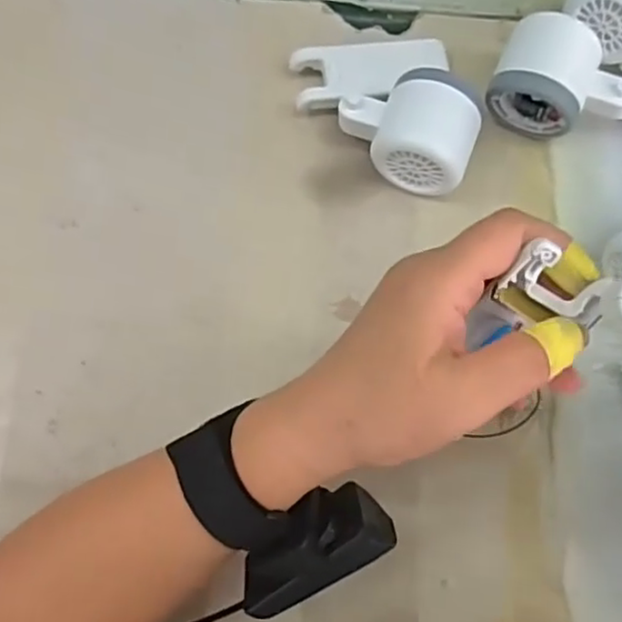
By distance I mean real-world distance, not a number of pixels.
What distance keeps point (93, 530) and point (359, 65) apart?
31.8 cm

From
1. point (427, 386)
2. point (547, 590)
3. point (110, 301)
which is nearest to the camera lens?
point (427, 386)

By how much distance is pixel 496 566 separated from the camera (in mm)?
373

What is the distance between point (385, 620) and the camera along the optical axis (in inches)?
14.77

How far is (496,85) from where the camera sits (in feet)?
1.35

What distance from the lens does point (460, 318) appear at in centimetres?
23.3

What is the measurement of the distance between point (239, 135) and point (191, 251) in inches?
3.29

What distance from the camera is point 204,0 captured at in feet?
1.50

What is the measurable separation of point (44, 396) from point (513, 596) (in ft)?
0.98

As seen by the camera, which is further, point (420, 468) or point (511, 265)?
point (420, 468)

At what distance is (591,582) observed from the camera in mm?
373

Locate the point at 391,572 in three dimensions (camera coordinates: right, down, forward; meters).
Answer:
(0.048, 0.156, 0.383)

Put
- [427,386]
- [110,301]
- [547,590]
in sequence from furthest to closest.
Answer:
[110,301] → [547,590] → [427,386]

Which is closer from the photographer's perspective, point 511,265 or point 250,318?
point 511,265

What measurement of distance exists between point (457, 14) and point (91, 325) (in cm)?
31.5

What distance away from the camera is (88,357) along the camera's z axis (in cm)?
40.3

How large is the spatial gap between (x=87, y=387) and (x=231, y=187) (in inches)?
6.04

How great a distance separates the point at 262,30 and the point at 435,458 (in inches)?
11.78

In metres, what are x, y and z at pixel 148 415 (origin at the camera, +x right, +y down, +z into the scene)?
(-0.095, 0.062, 0.396)

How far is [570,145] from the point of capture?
43.8 cm

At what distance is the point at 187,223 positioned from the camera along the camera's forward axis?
43.1 cm

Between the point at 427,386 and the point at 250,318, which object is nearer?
the point at 427,386

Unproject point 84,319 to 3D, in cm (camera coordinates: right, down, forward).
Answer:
(-13.5, 0.6, 40.8)
